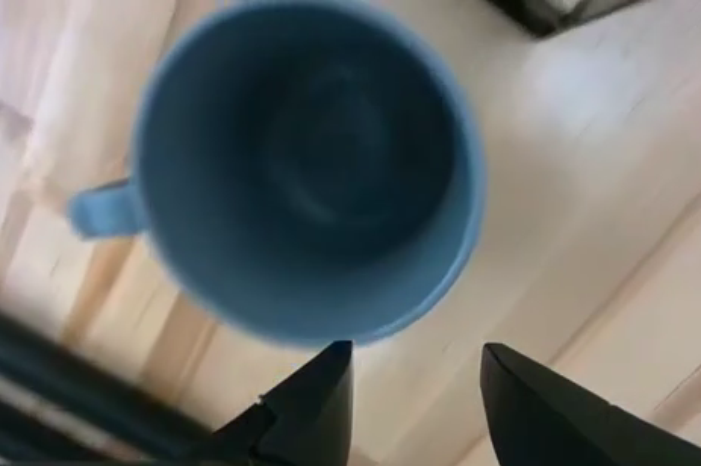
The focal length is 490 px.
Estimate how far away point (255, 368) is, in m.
0.25
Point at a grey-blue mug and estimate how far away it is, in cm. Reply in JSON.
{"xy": [311, 168], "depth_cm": 19.4}
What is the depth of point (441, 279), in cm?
11.9
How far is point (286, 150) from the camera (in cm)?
18.9
